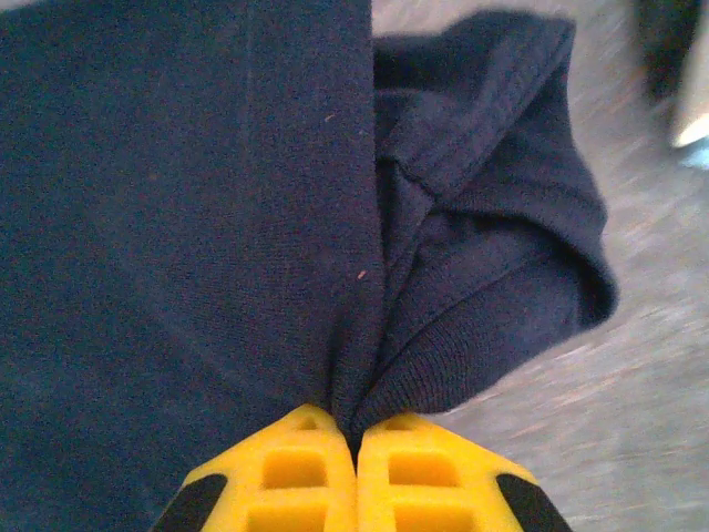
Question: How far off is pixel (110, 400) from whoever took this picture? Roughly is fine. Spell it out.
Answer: two hundred four millimetres

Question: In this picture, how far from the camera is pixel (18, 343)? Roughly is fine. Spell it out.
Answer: two hundred three millimetres

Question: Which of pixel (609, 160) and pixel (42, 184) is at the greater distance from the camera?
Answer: pixel (609, 160)

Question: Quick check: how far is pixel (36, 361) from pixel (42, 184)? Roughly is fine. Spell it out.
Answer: eighty-five millimetres

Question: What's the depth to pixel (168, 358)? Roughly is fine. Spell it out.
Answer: one hundred ninety-nine millimetres

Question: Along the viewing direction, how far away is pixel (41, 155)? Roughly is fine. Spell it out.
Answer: two hundred six millimetres

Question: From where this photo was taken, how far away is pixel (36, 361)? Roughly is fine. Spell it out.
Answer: two hundred three millimetres

